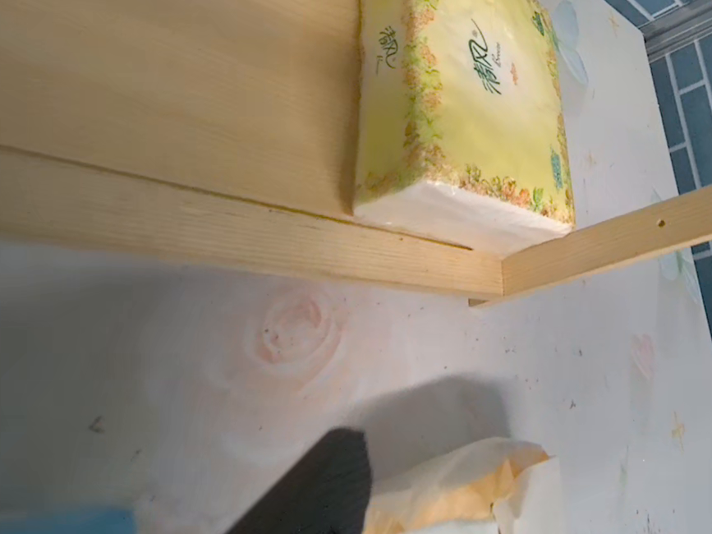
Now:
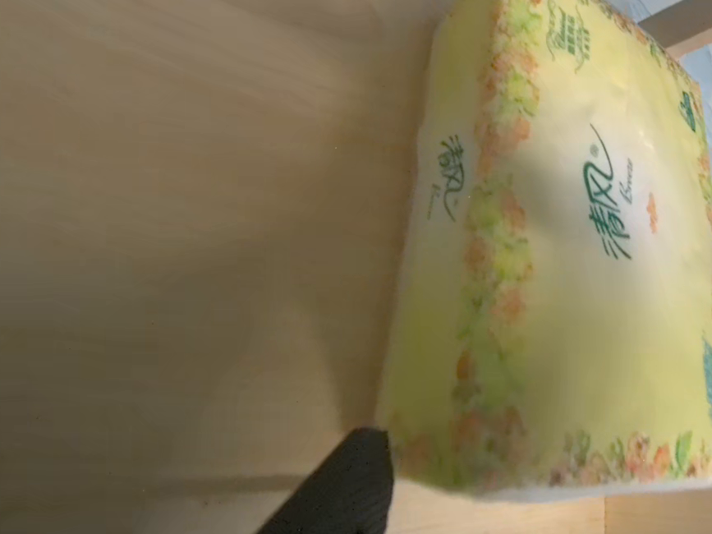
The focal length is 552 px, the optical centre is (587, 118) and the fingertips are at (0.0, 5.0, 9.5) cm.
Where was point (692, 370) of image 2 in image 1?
[543, 161]
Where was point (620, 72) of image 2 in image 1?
out of view
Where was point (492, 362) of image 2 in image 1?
[424, 124]
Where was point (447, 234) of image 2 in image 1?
[390, 75]
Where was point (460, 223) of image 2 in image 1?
[397, 67]
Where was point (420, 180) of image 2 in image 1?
[367, 58]
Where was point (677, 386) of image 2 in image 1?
[533, 164]
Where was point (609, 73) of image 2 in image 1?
out of view
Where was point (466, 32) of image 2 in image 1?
out of view
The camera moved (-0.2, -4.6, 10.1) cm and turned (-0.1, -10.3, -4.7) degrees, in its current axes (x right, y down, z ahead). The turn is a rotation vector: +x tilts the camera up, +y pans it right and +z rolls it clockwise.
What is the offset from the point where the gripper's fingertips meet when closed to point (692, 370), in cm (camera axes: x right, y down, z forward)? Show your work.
In image 1: (543, 161)
Lens distortion: small
Corrected for the turn = (543, 161) rotated by (0.1, 10.3, 4.7) degrees = (639, 160)
Parallax in y = 160 - 370 = -210 px
Pixels from centre = 160 - 118 = 42 px
Depth = (focal length * move down - pixels from centre * move ahead) / parallax = (552 * (-4.6) - 42 * 10.1) / (-210) = (-2539.2 - 424.2) / (-210) = -2963.4 / (-210) = 14.1 cm
Right of the camera ≈ 2.7 cm
Down from the camera ≈ 6.0 cm
From the fingertips = (right, down, depth) - fingertips = (2.7, 6.0, 14.1) - (0.0, 5.0, 9.5) = (2.7, 1.0, 4.6) cm
Between the fingers? no
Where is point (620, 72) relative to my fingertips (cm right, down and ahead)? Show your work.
In image 1: out of view, so can't triangulate
Estimated depth ≈ 16.3 cm
Right of the camera = (x - centre x) * depth / focal length = (620 - 587) * 16.3 / 552 = 1.0 cm
Down from the camera = (y - centre y) * depth / focal length = (72 - 118) * 16.3 / 552 = -1.4 cm
From the fingertips = (right, down, depth) - fingertips = (1.0, -1.4, 16.3) - (0.0, 5.0, 9.5) = (1.0, -6.4, 6.8) cm
Between the fingers? no
